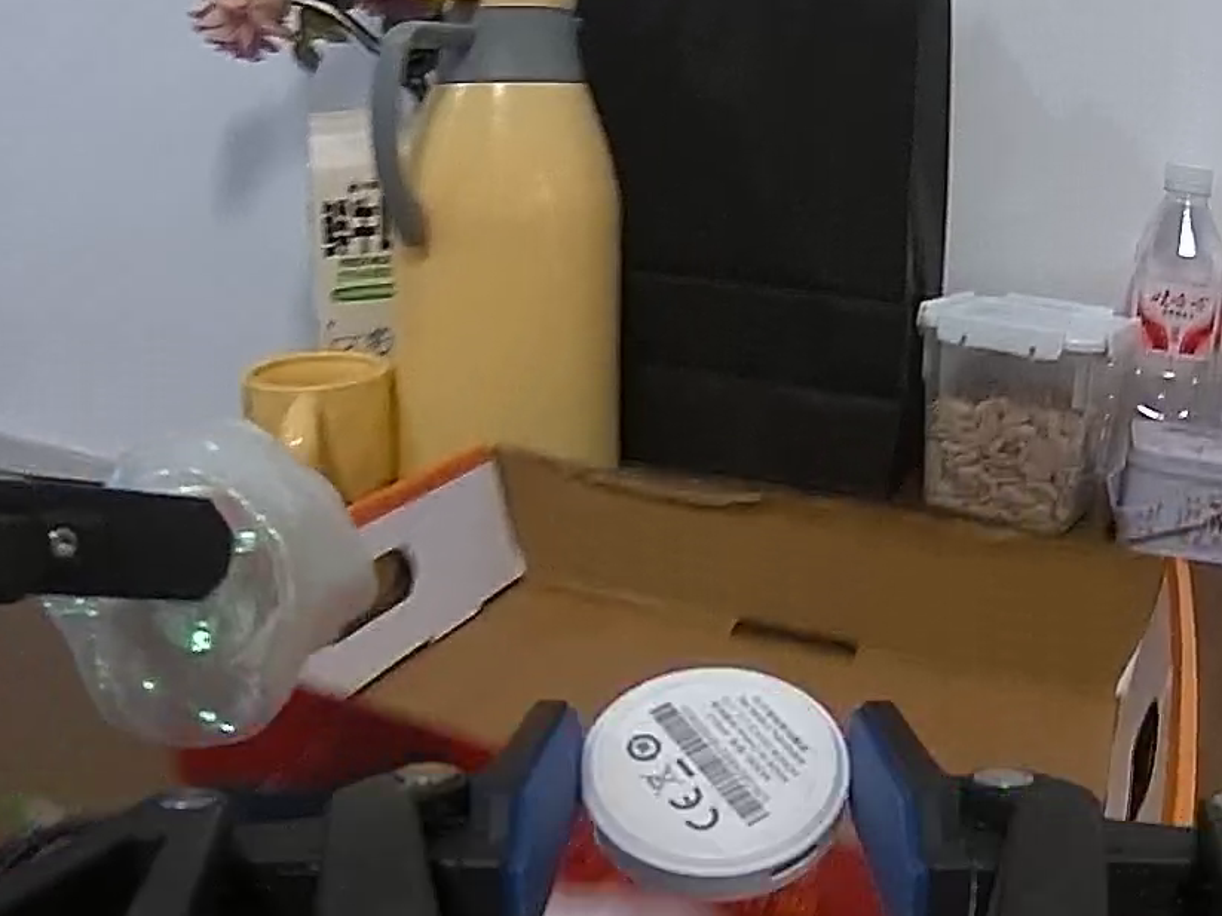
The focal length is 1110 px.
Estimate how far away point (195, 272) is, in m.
1.016
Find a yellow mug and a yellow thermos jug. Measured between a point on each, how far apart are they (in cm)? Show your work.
Yellow mug: pixel (328, 410), depth ≈ 60.6 cm
Yellow thermos jug: pixel (502, 202), depth ≈ 58.6 cm
Difference across the image ≈ 15.4 cm
Depth difference = 60.6 − 58.6 = 2.0 cm
Straight-line distance = √(difference across the image² + depth difference²) = √(15.4² + 2.0²) = 15.5 cm
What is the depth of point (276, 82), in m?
0.916
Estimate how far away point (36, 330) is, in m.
1.146
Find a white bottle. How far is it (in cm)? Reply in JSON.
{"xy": [1178, 263], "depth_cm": 66.3}
